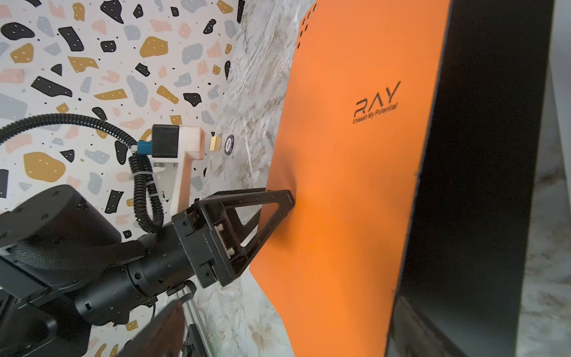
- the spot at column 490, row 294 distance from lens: 14 centimetres
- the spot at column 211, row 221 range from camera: 20 centimetres
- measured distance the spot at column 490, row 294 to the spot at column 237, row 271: 17 centimetres
